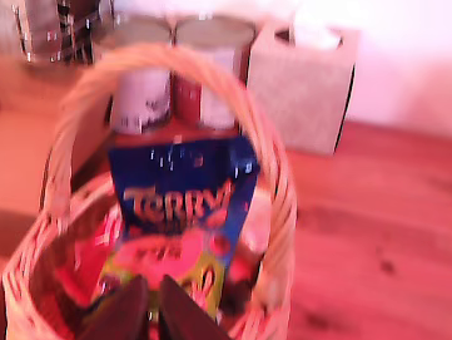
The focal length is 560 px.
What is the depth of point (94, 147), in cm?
65.9
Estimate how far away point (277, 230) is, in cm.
31.8
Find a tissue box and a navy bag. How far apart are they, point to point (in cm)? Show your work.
Tissue box: pixel (304, 89), depth ≈ 63.3 cm
Navy bag: pixel (185, 210), depth ≈ 39.0 cm
Gap in the image plane ≈ 19.2 cm
Depth gap = 63.3 - 39.0 = 24.3 cm
Distance = √(gap in the image plane² + depth gap²) = √(19.2² + 24.3²) = 31.0 cm
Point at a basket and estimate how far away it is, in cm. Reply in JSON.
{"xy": [29, 335], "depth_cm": 31.6}
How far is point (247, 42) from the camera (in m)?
0.66
